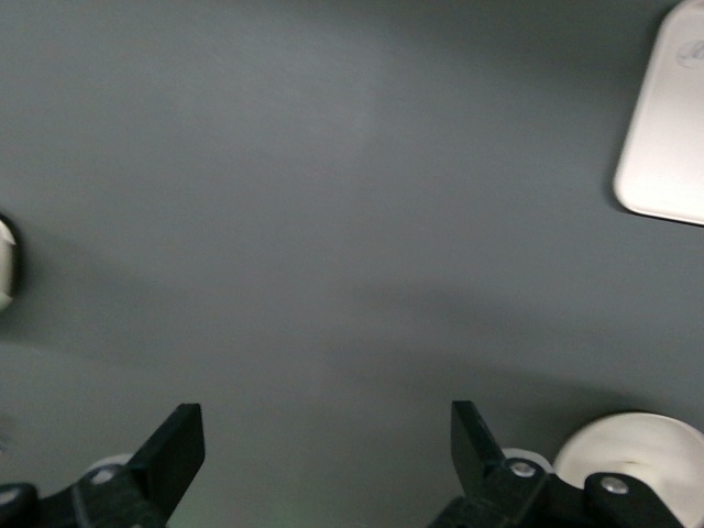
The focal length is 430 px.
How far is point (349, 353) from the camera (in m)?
0.545
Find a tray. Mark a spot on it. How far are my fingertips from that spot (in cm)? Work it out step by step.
Where the fingertips would meet: pixel (328, 429), depth ≈ 16.4 cm
Tray: pixel (666, 122), depth ≈ 46.0 cm
Ahead = object depth - fingertip depth = 46.0 - 16.4 = 29.6 cm
Right of the fingertips ≈ 34.9 cm
Down from the fingertips ≈ -22.1 cm
Total distance = sqrt(ahead^2 + right^2 + down^2) = sqrt(29.6^2 + 34.9^2 + (-22.1)^2) = 50.8 cm
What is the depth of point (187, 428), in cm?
13.8
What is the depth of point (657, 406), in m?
0.531
